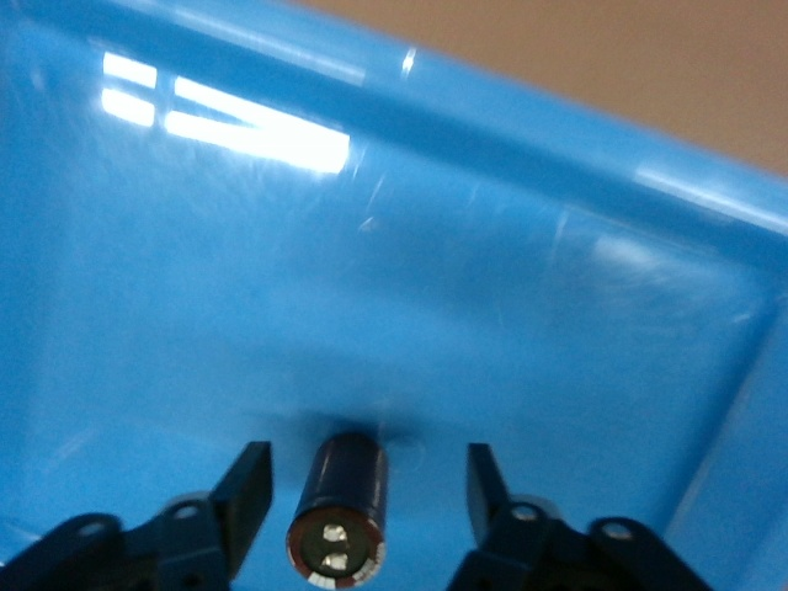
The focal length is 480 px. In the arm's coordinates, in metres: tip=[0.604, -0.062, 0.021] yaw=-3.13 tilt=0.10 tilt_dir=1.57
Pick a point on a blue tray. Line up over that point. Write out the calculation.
Blue tray: at (288, 227)
Where the gripper would land: (367, 481)
Offset right in the image: about -0.027 m
Offset up in the image: about 0.086 m
Image right, in the arm's axes = (cos(yaw), sin(yaw)) = (cos(-3.13), sin(-3.13)) = (-1.000, -0.012)
Image up, in the arm's axes = (-sin(yaw), cos(yaw)) = (0.012, -1.000)
Move = offset right * image right + offset up * image up = -0.027 * (-1.000, -0.012) + 0.086 * (0.012, -1.000) = (0.028, -0.086) m
New position = tip + move = (0.604, -0.062) + (0.028, -0.086) = (0.632, -0.148) m
Length of the move = sqrt(0.028^2 + (-0.086)^2) = 0.090 m
Lined up before moving (within 0.02 m)? 0.090 >= 0.02, so no
